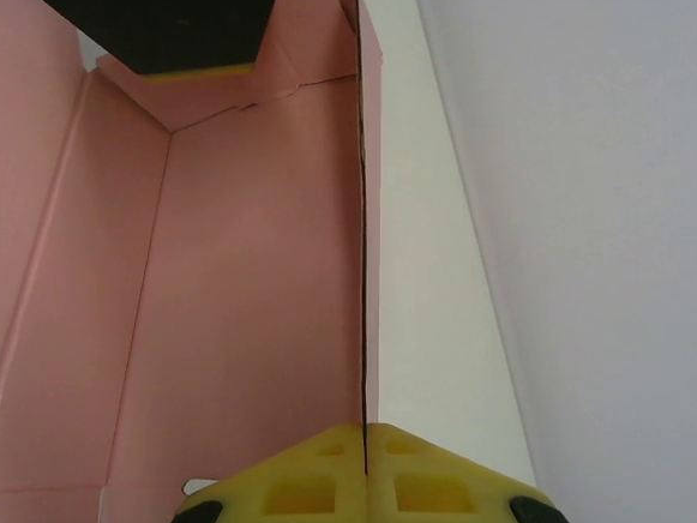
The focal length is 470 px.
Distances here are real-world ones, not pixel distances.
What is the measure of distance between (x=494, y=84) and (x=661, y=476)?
48.9 cm

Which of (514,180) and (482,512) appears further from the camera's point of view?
(514,180)

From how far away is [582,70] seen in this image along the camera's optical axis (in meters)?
0.466

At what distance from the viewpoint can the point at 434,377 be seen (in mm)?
464

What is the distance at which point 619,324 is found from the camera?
511 millimetres

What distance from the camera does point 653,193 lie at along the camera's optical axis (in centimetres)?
45.4

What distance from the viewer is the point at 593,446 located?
57.0cm

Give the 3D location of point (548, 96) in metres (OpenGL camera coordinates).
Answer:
(0.213, 0.175, -0.493)

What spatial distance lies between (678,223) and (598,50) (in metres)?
0.186

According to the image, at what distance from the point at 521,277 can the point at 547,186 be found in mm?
116

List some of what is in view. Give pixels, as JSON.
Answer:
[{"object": "box", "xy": [246, 277]}]

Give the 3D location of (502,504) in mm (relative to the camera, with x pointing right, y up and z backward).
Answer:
(21, -32, -61)

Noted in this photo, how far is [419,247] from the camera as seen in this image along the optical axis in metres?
0.474

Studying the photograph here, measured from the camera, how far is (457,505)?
0.231ft

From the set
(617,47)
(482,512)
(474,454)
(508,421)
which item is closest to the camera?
(482,512)

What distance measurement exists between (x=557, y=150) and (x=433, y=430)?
0.323 m

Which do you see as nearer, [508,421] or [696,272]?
[696,272]

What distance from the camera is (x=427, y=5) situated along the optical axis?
0.547 metres
